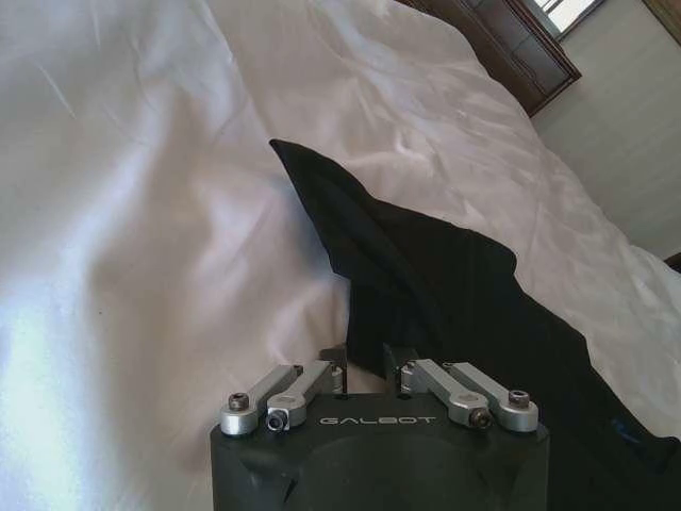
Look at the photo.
<question>Can you tell me which is farther away, the white sheet located at 129,245 or point 549,302? Answer 'missing' if you can't see it.</question>
<answer>point 549,302</answer>
<question>what depth is point 559,167 at
Answer in m.</question>
<answer>roughly 1.207 m</answer>
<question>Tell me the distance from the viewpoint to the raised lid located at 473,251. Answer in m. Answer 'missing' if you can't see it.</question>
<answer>missing</answer>
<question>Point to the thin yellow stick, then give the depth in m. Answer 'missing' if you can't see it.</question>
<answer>missing</answer>
